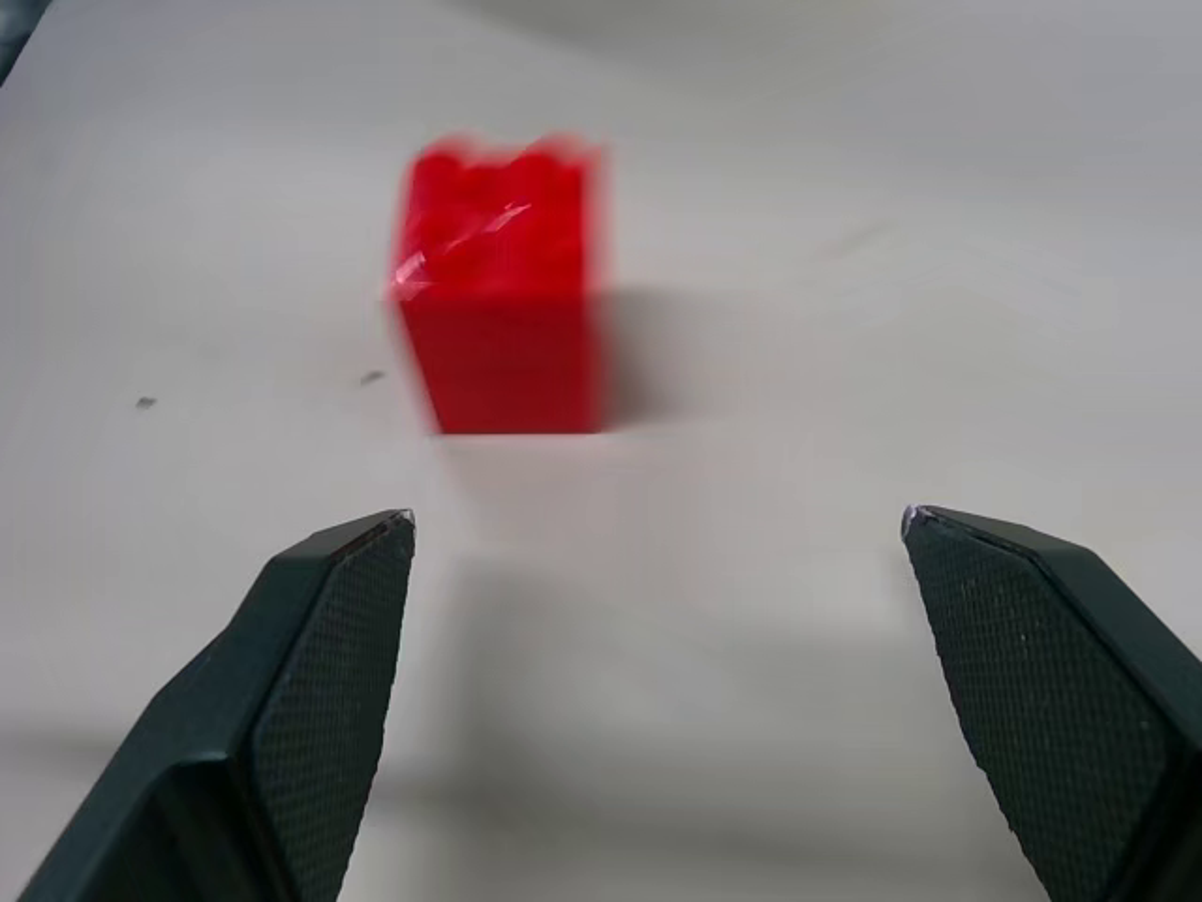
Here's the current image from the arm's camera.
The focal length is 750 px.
Set the gripper width for the red cube: how wide is it, in cm? Just the number.
2.7
How long do you think the red cube is, in cm? Just the number.
4.3
